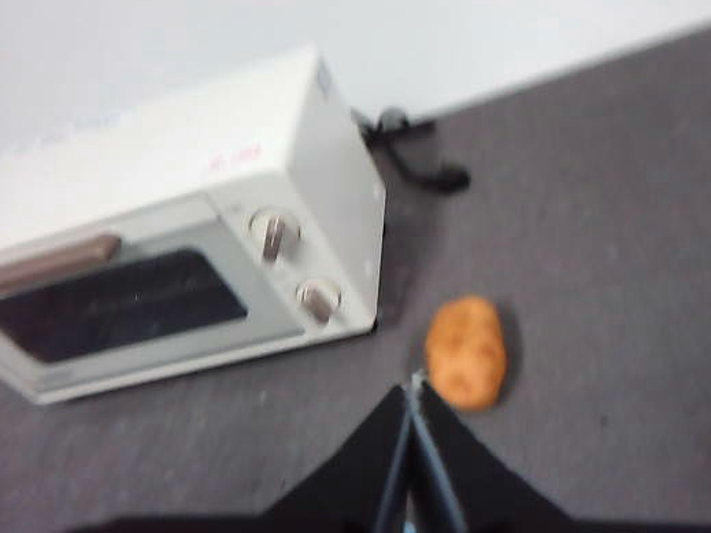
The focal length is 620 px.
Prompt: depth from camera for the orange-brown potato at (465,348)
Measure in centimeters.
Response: 45.3cm

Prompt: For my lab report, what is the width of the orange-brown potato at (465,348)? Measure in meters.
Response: 0.059m

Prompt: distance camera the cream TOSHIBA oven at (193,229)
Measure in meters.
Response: 0.458m

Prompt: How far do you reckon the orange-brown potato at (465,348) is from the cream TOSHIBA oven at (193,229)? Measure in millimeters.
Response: 219mm

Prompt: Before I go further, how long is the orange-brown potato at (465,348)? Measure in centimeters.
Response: 8.8cm

